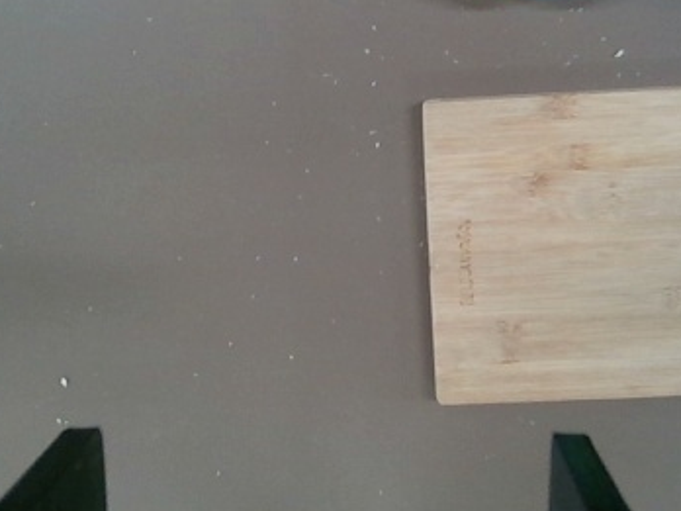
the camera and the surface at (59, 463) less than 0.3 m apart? Yes
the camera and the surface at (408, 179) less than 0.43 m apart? No
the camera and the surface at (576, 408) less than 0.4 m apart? No
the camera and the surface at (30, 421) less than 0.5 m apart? No
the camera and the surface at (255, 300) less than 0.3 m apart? No
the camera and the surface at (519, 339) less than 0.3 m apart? No
